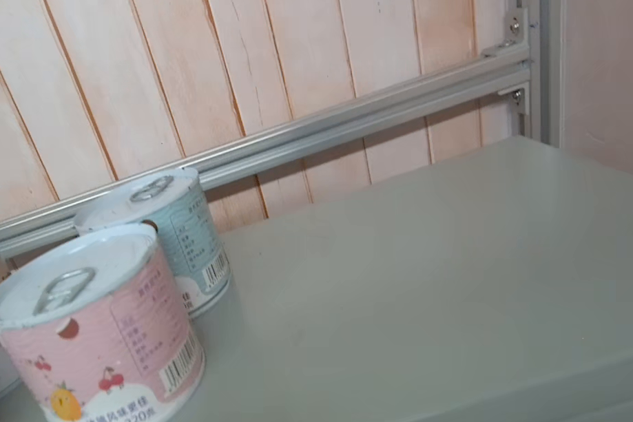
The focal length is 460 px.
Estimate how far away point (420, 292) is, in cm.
21.2
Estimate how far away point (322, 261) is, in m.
0.265
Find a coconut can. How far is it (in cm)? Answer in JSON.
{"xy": [163, 201], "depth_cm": 23.8}
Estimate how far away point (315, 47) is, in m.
0.447
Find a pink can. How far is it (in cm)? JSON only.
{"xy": [85, 316], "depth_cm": 16.5}
